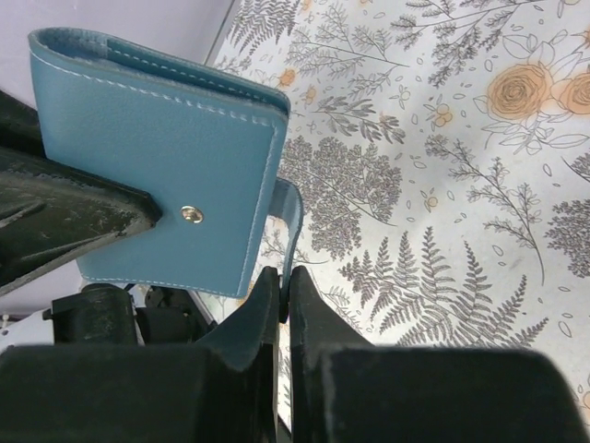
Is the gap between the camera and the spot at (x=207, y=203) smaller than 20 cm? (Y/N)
Y

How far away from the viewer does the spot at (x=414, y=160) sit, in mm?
318 mm

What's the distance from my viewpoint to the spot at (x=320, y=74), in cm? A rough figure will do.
40 cm

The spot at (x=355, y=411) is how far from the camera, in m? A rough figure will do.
0.03 m

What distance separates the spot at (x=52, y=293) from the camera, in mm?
695 mm

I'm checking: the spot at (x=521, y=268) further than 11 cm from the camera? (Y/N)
Y

